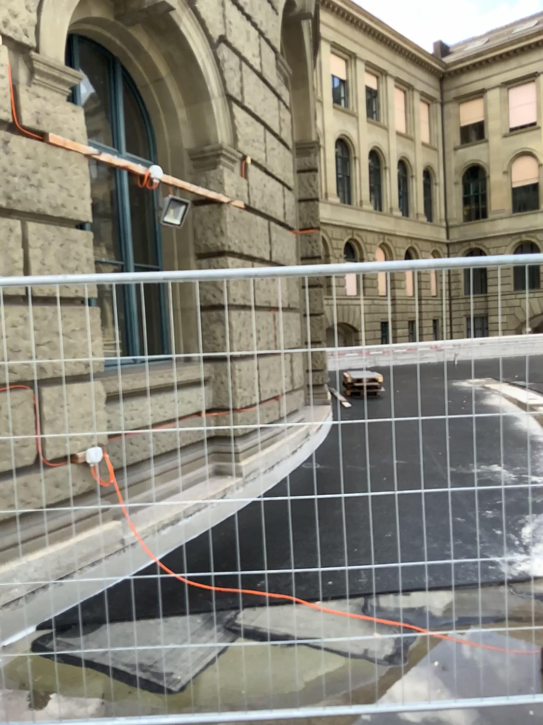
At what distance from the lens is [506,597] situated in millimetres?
3484

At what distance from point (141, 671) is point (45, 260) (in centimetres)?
243

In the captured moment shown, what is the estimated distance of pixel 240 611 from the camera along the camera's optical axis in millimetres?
3611

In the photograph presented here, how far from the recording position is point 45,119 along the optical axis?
12.2ft

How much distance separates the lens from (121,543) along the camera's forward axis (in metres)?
4.04

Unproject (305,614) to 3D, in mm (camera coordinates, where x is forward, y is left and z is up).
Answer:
(3500, -193, -1491)

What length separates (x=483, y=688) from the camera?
2.81 meters

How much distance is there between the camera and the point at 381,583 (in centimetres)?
378

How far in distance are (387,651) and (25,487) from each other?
2243 millimetres

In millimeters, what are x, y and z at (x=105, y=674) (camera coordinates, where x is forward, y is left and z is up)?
(3018, 851, -1587)

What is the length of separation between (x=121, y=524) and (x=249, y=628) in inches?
47.1

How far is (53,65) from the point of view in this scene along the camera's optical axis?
12.4 ft

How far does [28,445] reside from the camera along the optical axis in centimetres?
352

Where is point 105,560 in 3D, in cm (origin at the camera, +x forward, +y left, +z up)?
(393, 111, -132)

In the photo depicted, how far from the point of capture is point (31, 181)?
361 cm
